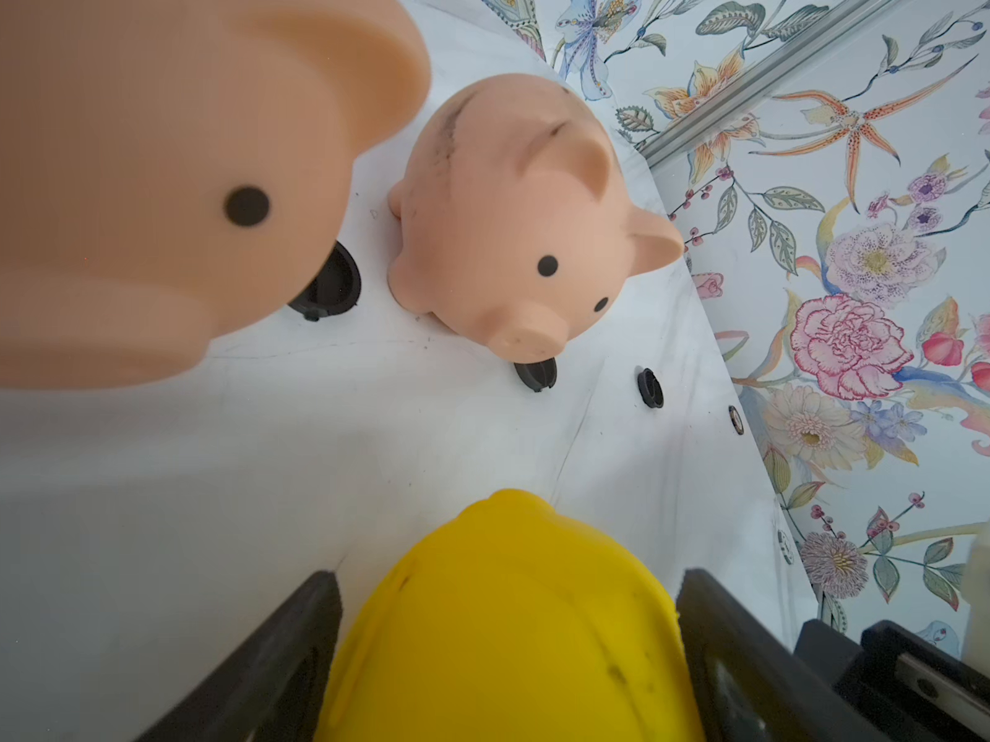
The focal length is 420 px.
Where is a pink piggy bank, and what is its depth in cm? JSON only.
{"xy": [529, 235], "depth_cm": 14.5}
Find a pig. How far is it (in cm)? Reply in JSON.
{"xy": [146, 137], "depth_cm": 5.6}
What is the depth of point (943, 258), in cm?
55.8
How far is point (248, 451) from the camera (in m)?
0.128
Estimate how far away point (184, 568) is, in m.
0.108
